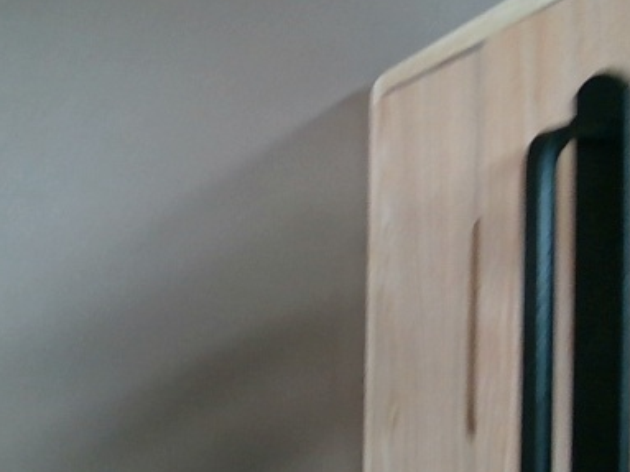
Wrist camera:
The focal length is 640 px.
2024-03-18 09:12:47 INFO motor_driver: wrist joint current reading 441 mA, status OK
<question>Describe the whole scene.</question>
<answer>A light wooden panel with a rounded corner and a narrow vertical groove fills the right side of the view. A dark, handle-like bar stands in front of it at the right edge. The left side is a plain grey surface with soft, slanting shadows, and the picture is slightly blurry.</answer>
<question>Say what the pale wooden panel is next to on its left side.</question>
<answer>A plain grey wall</answer>
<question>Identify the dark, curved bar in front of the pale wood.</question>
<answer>It looks like a black handle.</answer>
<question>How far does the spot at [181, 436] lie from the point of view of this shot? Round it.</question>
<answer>Maybe 44 cm.</answer>
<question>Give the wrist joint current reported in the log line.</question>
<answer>441 mA</answer>
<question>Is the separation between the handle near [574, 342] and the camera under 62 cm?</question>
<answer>yes</answer>
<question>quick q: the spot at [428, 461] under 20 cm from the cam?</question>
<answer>no</answer>
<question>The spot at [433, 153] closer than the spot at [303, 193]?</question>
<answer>yes</answer>
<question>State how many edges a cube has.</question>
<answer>A cube has 12 edges.</answer>
